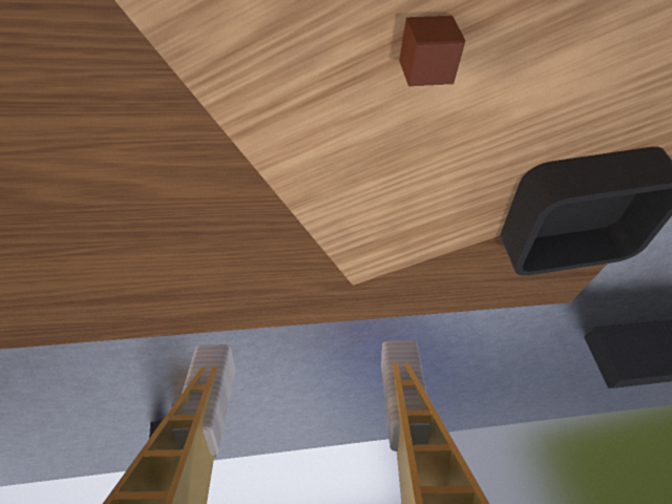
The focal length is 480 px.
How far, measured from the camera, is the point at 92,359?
2.378m

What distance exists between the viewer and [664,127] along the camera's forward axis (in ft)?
1.241

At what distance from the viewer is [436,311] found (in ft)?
1.933

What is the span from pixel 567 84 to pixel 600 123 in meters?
0.057

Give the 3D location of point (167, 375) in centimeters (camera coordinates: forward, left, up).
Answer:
(265.5, 93.0, -68.0)

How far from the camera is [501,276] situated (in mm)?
541

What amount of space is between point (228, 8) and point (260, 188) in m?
0.141

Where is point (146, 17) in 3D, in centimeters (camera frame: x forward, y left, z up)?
(25.5, 10.0, 12.4)

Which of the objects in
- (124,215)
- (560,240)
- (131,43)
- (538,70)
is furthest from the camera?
(560,240)

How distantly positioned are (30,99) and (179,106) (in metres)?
0.084

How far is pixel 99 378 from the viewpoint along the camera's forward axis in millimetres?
2566

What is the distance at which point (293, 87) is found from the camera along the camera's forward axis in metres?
0.302

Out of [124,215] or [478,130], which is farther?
[124,215]

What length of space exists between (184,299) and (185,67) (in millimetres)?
268

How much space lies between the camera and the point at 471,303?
0.586m

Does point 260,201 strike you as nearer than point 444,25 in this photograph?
No

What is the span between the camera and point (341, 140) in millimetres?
343
